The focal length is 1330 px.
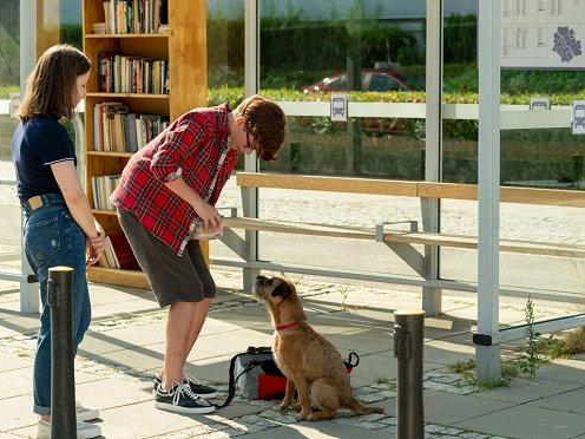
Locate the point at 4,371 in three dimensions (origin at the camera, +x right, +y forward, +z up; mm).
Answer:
(-1771, 8146, -931)

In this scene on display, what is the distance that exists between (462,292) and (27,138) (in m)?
5.21

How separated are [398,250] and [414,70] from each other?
1599 millimetres

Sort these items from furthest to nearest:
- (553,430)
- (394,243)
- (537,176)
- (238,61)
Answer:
(238,61) → (394,243) → (537,176) → (553,430)

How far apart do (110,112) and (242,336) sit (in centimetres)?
321

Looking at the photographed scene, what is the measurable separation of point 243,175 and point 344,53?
1.35 meters

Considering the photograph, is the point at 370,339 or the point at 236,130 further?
the point at 370,339

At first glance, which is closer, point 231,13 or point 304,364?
point 304,364

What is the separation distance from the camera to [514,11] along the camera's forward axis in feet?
25.4

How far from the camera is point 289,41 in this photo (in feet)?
37.8

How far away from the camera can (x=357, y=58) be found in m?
11.1

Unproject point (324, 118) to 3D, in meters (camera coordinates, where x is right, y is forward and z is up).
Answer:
(0.28, 11.32, 0.86)

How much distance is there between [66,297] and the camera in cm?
578

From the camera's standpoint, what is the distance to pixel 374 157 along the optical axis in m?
11.0

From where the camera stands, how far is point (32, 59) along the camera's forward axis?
388 inches

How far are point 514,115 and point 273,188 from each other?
11.9 feet

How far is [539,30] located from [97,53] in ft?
16.2

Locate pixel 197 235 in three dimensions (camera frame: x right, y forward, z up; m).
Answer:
(-0.50, 6.98, -0.08)

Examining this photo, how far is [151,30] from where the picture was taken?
1123 centimetres

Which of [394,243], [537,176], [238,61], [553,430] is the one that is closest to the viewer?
[553,430]

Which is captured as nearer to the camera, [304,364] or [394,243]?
[304,364]

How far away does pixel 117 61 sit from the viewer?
11.6 metres

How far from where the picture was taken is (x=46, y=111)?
6.25 metres
